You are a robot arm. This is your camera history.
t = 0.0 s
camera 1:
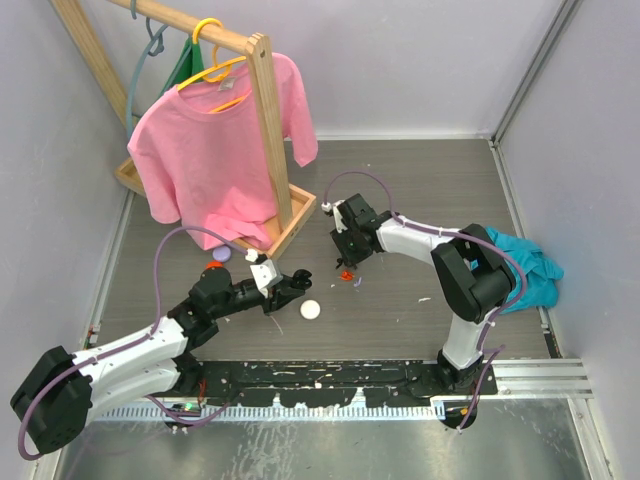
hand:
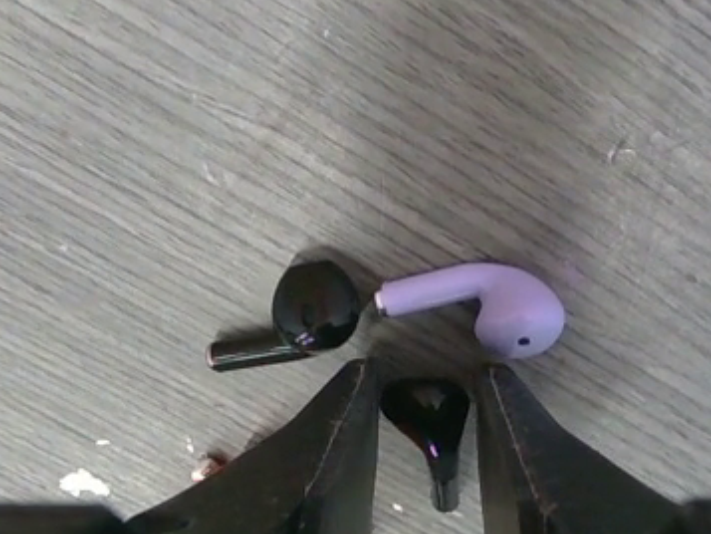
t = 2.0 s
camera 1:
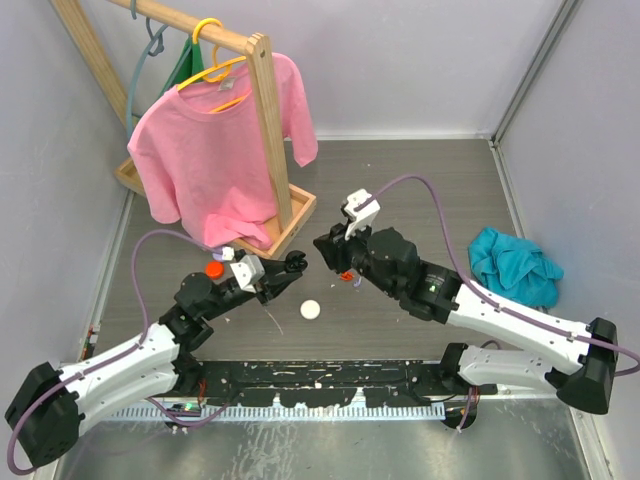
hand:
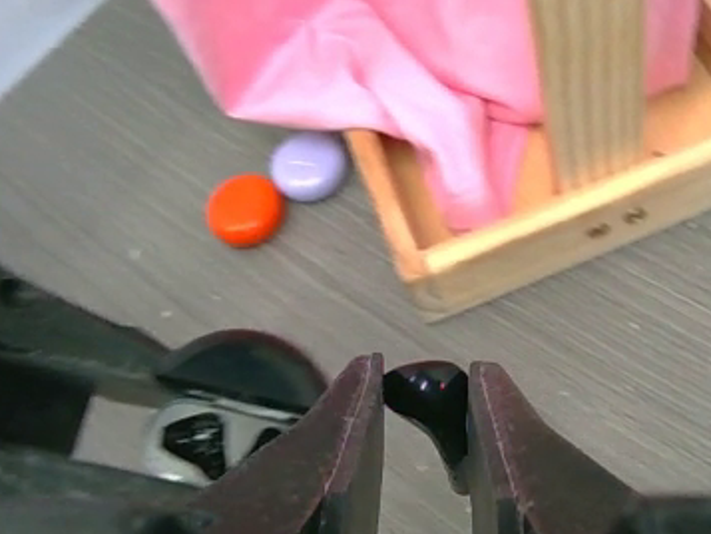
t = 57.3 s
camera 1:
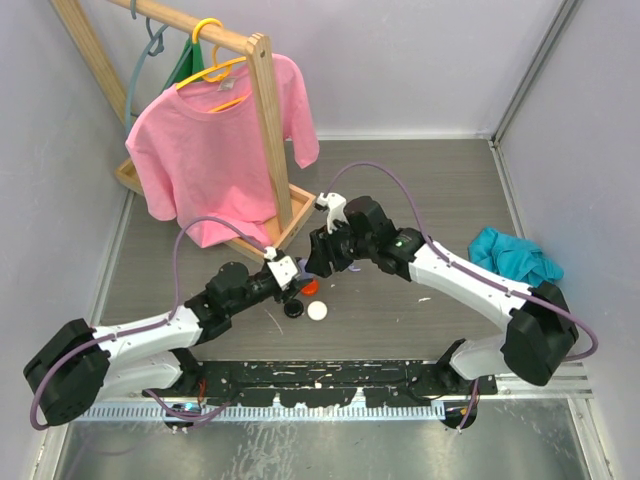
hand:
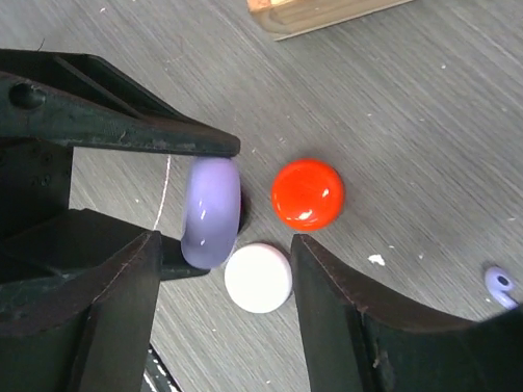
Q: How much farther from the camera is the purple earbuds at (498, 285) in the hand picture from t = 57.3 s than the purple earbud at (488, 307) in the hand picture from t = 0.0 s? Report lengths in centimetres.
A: 9.5
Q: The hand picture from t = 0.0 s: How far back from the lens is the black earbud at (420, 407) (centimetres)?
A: 14.6
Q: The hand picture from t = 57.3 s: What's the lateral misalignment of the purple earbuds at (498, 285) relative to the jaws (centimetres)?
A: right by 15.6
